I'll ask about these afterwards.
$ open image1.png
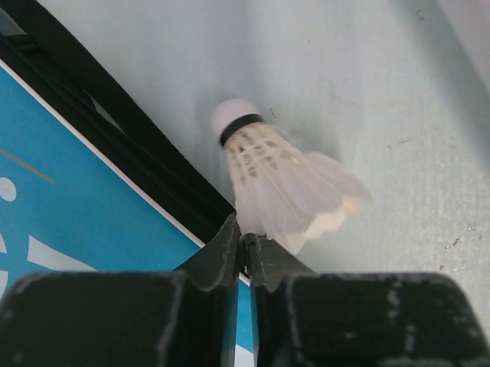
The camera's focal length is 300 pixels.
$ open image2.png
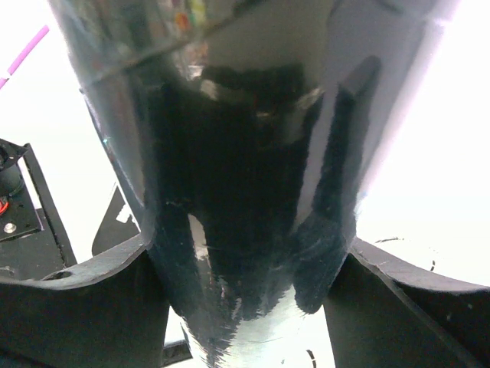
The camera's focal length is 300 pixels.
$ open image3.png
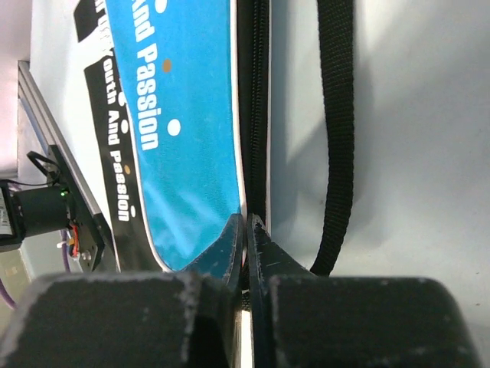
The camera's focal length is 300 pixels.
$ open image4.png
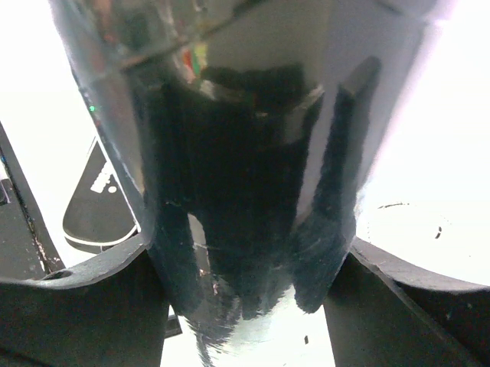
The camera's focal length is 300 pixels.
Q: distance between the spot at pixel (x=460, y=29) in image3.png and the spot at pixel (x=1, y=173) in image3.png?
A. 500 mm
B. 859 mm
B

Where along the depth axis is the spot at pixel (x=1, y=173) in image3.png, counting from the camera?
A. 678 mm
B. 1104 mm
A

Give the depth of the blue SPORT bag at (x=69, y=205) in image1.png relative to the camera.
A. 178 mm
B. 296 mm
A

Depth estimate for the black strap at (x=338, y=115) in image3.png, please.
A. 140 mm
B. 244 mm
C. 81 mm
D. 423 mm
A

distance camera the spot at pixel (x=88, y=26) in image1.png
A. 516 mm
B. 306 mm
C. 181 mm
C

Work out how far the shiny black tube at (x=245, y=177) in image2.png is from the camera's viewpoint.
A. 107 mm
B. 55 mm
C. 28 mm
B

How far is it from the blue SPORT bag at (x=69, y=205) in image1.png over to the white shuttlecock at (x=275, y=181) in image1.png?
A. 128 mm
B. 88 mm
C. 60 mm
A

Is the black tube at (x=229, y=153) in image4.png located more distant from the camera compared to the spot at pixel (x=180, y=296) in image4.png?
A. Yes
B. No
B

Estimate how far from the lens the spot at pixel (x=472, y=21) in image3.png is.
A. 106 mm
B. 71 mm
A

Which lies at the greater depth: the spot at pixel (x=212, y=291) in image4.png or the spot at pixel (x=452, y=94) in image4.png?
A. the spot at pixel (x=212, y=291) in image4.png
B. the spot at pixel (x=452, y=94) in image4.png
B

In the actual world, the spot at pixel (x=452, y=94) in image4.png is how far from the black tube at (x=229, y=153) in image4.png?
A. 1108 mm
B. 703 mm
B

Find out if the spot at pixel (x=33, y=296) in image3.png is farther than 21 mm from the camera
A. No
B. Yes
B

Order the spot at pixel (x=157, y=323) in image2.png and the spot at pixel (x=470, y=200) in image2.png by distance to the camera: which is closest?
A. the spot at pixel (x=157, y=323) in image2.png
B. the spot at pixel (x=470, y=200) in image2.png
A

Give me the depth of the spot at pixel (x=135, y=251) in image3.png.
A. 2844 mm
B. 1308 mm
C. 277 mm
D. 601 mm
C

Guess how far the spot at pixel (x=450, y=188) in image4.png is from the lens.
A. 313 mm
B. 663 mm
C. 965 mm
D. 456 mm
B

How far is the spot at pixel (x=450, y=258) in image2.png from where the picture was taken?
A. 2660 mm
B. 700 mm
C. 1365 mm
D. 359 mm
B

